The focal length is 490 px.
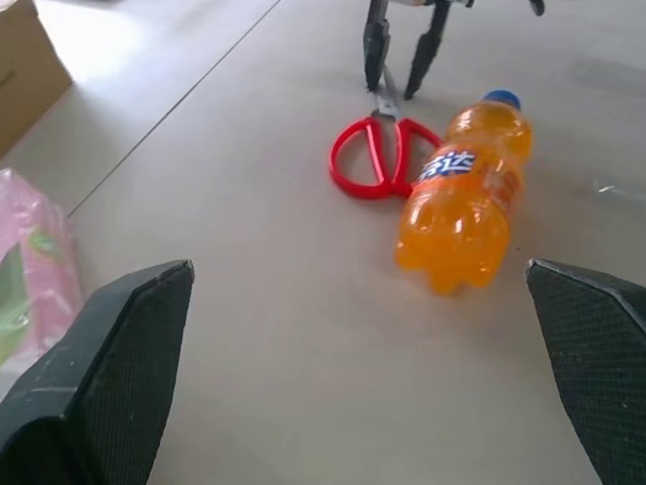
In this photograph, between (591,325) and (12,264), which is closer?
(591,325)

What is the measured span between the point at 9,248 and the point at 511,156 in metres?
0.276

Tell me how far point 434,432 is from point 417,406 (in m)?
0.015

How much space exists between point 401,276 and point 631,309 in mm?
221

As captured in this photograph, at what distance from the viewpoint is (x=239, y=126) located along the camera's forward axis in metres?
0.385

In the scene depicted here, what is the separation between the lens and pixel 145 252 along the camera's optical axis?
309mm

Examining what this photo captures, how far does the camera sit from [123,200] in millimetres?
341

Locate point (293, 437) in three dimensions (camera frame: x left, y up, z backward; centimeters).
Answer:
(1.4, -9.5, -23.5)

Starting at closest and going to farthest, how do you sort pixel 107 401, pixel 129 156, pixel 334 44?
pixel 107 401, pixel 129 156, pixel 334 44

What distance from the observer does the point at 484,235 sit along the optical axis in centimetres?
24.4

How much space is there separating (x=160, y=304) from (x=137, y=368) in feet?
0.044

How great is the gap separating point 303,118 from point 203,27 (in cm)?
18.2

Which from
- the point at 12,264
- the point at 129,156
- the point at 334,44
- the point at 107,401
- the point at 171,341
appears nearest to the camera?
the point at 107,401

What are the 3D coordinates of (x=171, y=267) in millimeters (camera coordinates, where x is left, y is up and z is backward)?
(29, -5, -92)

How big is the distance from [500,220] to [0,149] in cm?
36.5

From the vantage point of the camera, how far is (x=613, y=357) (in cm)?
7.2

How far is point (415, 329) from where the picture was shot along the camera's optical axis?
10.55 inches

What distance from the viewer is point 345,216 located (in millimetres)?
321

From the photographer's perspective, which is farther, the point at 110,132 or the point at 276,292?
the point at 110,132

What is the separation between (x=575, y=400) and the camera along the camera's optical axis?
0.084m

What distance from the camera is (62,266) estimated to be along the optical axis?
267 mm

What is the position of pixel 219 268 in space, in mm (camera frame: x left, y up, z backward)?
(64, -16, -298)

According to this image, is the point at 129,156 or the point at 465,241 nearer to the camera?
the point at 465,241
